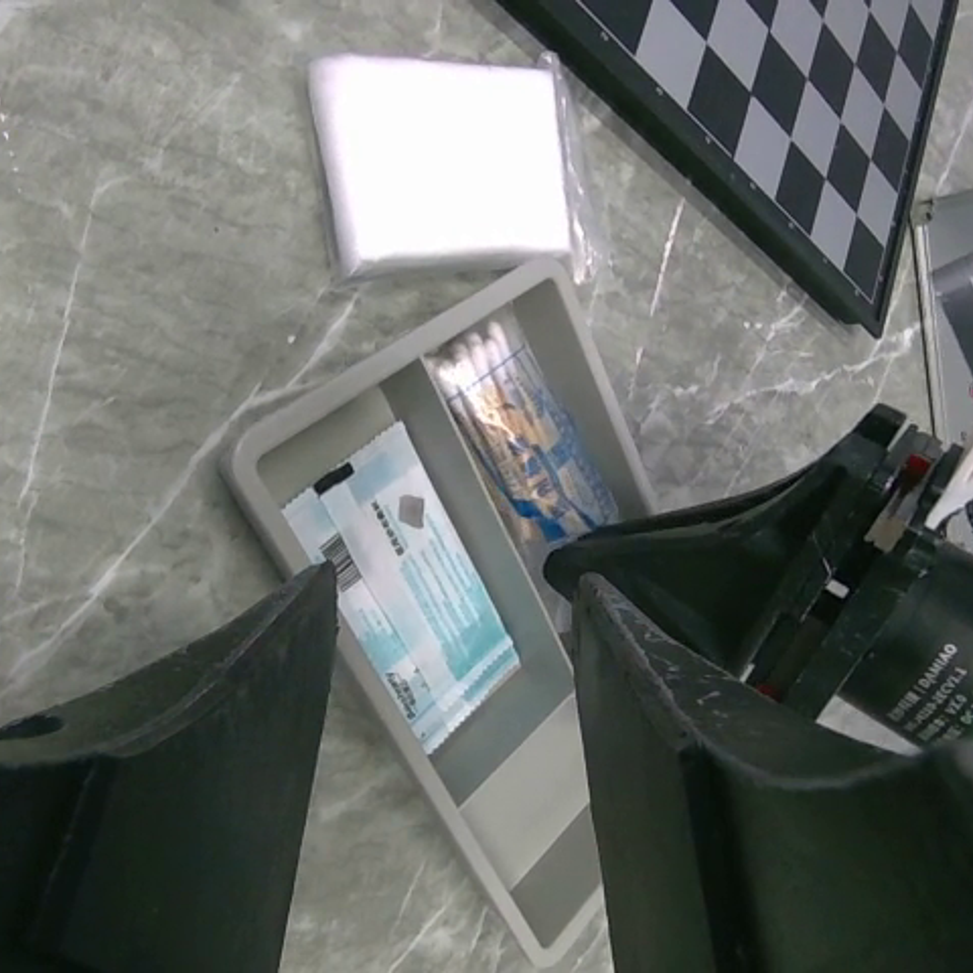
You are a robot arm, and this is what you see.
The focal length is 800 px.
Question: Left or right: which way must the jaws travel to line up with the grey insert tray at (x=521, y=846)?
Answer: Easy: right.

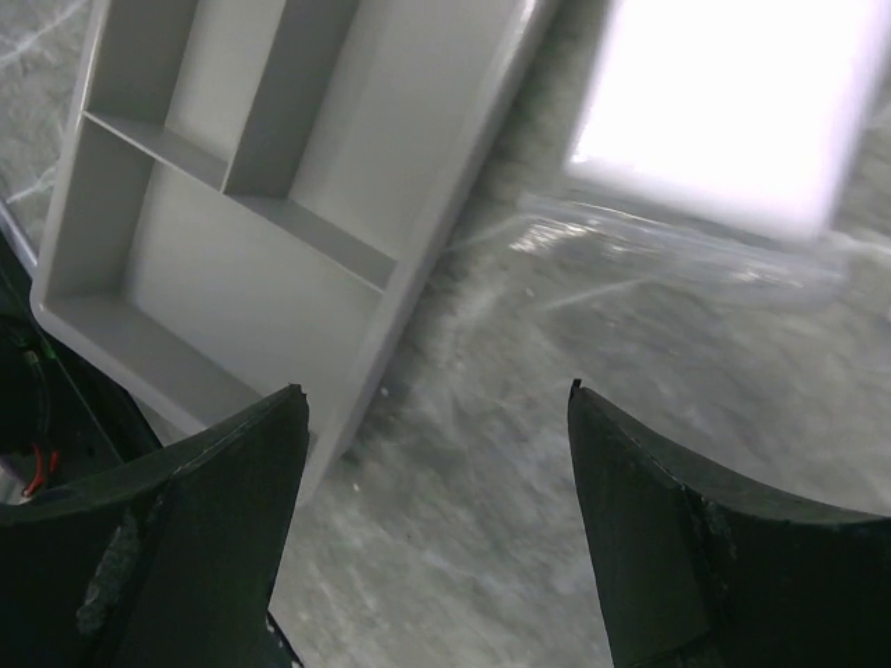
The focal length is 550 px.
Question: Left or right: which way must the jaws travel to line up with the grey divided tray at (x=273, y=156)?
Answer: Easy: left.

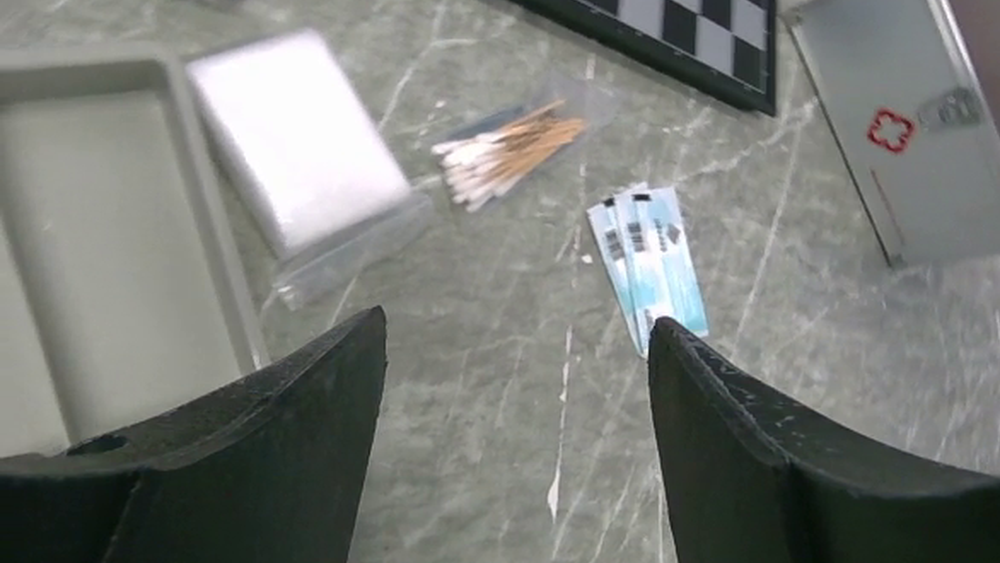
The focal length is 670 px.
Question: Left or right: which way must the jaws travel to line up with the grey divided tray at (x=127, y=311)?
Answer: Easy: left.

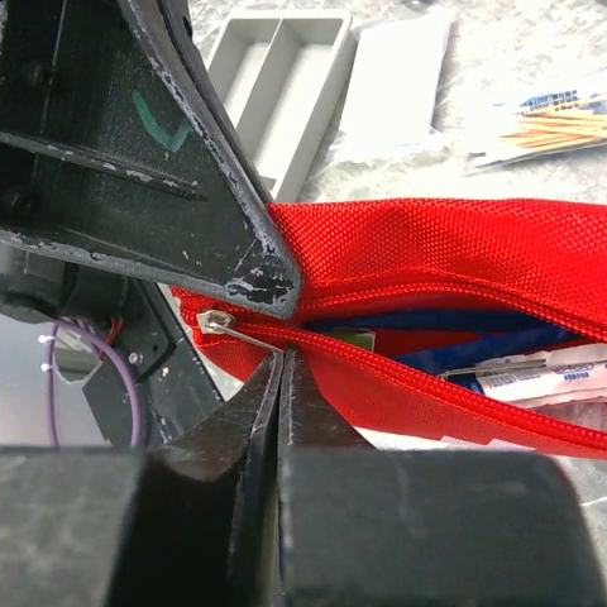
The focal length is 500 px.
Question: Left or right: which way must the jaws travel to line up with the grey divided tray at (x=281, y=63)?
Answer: Easy: left.

